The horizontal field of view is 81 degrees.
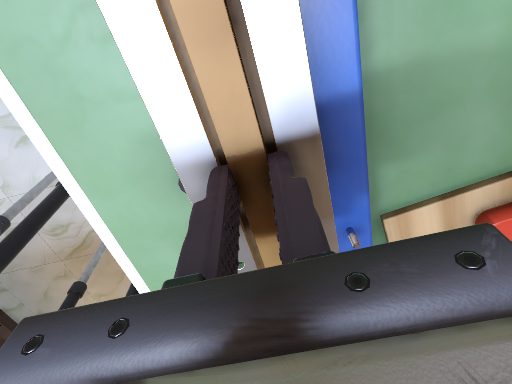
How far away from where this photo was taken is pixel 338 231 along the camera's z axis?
0.24 metres

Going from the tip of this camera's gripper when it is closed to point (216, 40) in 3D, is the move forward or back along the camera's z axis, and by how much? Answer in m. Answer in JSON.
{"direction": "back", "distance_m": 0.038}

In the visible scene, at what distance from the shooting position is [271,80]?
129 millimetres

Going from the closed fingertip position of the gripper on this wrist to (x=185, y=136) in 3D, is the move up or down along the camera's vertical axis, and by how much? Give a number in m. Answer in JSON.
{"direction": "up", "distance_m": 0.018}

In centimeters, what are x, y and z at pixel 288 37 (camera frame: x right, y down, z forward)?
(1.3, -6.2, 12.0)

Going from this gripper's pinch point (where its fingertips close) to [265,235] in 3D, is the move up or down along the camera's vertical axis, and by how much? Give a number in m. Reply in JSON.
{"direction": "down", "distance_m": 0.033}

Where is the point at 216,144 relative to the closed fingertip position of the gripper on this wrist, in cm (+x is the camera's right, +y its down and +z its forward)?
(-1.9, -1.5, -0.3)

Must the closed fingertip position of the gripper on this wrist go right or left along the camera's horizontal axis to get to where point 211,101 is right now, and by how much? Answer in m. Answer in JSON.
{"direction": "left", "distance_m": 0.018}

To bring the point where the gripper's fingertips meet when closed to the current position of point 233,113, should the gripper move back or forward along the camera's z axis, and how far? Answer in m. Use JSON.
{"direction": "back", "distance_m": 0.023}

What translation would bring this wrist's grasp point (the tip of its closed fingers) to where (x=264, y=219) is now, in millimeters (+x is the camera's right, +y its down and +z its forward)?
(6, 23, 9)

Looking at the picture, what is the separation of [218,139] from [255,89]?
0.100 ft

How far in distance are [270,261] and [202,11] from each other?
0.431ft

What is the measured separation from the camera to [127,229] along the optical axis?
302 millimetres

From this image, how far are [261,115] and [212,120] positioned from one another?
2.5 cm

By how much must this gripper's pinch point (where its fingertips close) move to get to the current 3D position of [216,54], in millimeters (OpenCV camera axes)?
(-14, -46, -35)

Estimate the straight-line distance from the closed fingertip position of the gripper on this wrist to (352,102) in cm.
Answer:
8.7

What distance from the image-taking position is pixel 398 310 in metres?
0.05

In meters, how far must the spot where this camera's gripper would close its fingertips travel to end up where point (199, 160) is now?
0.03

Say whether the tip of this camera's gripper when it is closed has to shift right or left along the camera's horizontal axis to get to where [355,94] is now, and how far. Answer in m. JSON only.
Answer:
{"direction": "right", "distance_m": 0.063}

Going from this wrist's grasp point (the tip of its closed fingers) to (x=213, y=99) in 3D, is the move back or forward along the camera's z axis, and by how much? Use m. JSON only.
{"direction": "back", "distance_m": 0.026}
